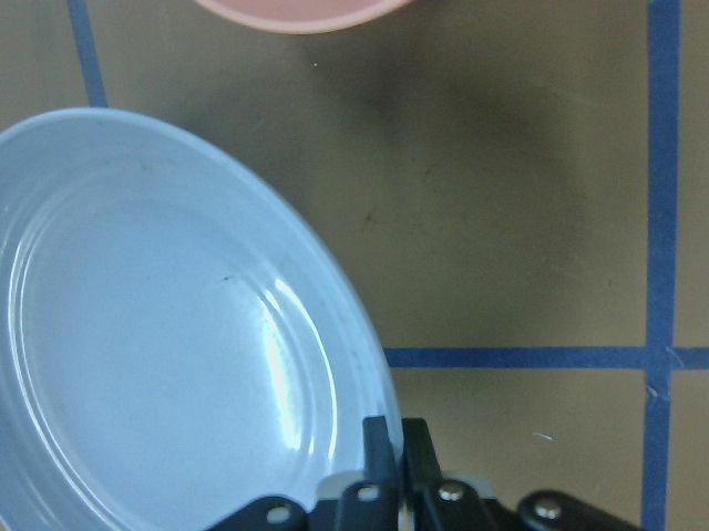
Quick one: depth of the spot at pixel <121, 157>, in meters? Estimated at 0.179 m.
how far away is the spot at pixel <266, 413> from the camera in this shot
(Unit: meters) That's 0.195 m.
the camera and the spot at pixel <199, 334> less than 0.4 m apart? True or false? true
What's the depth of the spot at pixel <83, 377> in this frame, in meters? Roughly 0.208 m.
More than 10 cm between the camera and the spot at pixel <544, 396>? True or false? true
